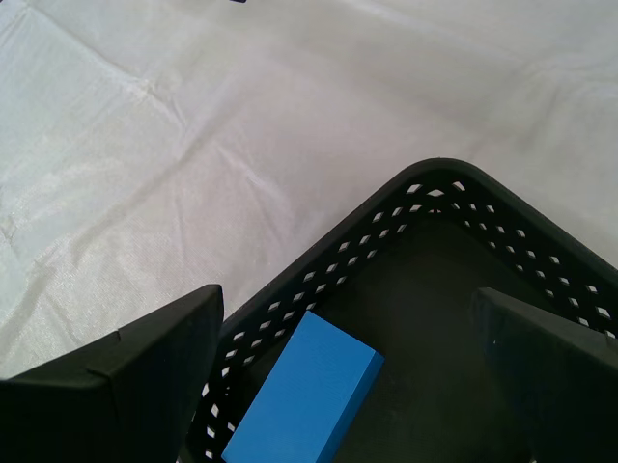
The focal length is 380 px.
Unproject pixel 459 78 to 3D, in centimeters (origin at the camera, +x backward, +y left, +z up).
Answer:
(-27.0, -10.5, 11.3)

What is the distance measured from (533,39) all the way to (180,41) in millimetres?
301

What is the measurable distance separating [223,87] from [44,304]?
0.22 metres

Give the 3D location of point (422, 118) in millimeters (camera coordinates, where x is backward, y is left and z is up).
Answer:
(-264, -76, 82)

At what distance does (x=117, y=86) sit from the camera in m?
0.35

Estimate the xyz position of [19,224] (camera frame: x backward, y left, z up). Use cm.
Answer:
(-30.9, 24.7, 0.8)

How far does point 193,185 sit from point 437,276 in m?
0.19

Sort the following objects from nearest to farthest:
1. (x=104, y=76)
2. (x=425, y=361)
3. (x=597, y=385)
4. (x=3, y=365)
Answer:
(x=597, y=385) < (x=425, y=361) < (x=3, y=365) < (x=104, y=76)

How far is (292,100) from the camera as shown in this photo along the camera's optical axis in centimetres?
29.5

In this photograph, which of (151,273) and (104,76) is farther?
(104,76)

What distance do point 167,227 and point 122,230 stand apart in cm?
4.0

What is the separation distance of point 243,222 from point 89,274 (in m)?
0.13

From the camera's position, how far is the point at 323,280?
20.6 cm

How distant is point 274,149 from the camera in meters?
0.28

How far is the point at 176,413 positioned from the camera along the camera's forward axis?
0.08 m

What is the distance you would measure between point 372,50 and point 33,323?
333 mm

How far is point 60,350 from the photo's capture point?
261 mm

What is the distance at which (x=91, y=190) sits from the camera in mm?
306

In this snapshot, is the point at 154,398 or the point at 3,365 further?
the point at 3,365

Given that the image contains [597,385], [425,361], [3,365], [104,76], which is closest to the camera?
[597,385]

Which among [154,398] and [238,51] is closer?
[154,398]

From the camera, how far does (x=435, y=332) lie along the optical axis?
0.21 m

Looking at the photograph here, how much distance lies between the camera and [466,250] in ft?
0.73
